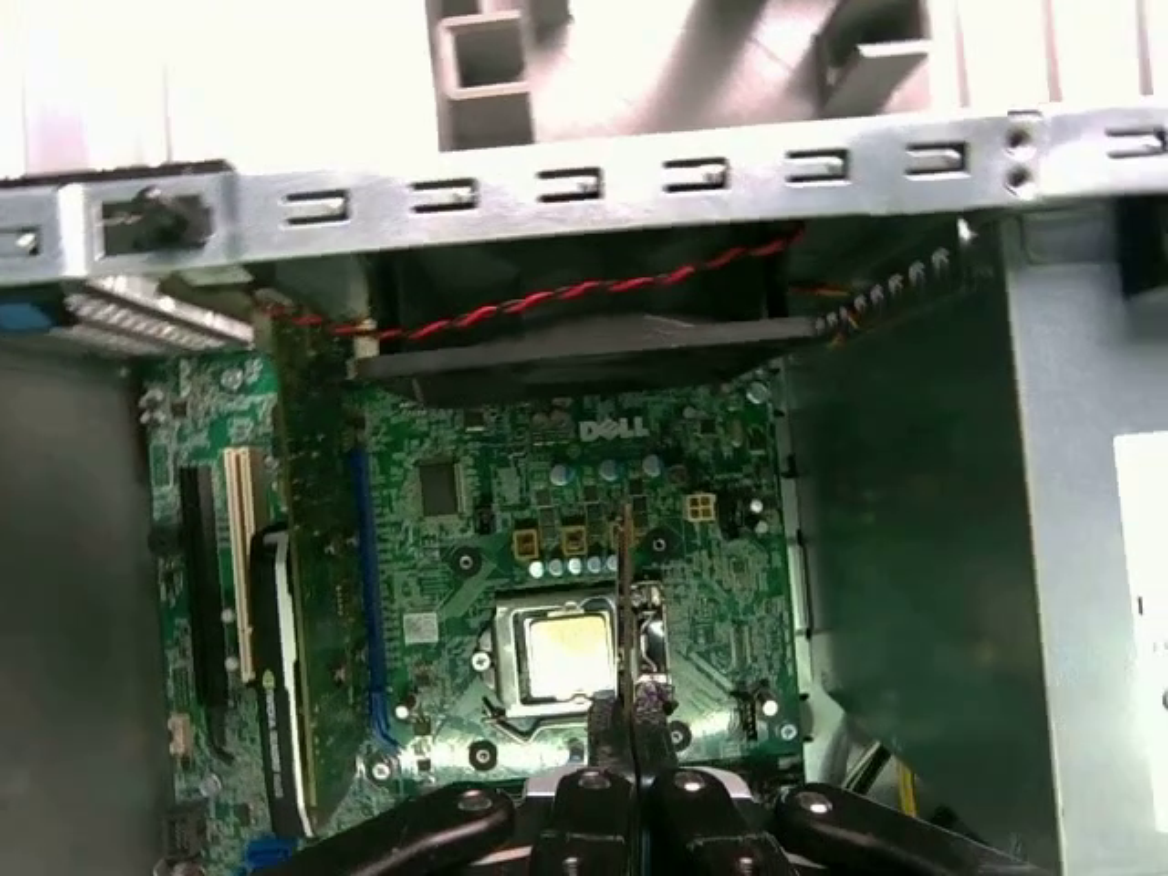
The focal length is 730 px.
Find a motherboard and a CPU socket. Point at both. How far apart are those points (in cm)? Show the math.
Motherboard: pixel (431, 552), depth ≈ 28.0 cm
CPU socket: pixel (553, 637), depth ≈ 27.5 cm
Offset across the image ≈ 5.7 cm
Depth offset = 28.0 − 27.5 = 0.5 cm
Total distance = √(offset across the image² + depth offset²) = √(5.7² + 0.5²) = 5.7 cm
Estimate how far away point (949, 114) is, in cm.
12.8
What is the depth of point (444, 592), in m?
0.280
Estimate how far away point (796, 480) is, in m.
0.290
